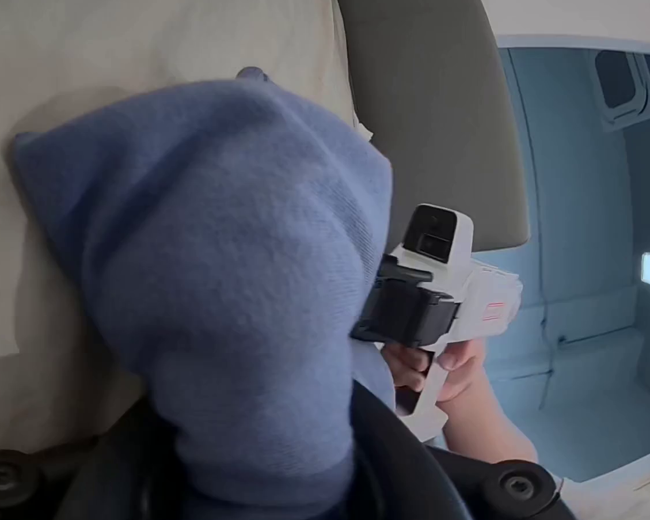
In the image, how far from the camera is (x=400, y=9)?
2.673 feet

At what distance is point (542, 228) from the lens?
14.165 feet

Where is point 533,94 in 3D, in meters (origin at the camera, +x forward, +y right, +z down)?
(4.134, 3.435, -2.392)

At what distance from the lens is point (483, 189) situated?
888 millimetres

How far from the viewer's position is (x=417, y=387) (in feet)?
0.913

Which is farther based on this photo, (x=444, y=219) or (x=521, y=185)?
(x=521, y=185)

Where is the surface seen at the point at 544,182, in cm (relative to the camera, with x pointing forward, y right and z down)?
(424.6, 339.1, -100.1)

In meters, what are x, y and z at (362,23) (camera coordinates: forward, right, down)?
(0.849, 0.149, -0.728)

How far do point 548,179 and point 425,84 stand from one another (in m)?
4.645

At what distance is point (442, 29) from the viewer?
2.641 feet

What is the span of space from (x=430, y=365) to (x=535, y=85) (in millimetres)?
5763

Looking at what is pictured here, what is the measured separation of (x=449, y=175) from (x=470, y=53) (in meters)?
0.386

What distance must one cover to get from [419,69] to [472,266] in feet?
2.794

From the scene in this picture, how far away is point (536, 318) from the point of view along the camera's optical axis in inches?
168.46

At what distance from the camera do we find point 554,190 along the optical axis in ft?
13.832

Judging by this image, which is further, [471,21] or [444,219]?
[471,21]

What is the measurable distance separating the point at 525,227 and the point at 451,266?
33.48 inches

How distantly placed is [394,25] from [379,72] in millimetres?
175

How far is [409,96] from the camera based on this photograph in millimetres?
871

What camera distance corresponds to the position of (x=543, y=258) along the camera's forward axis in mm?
4366
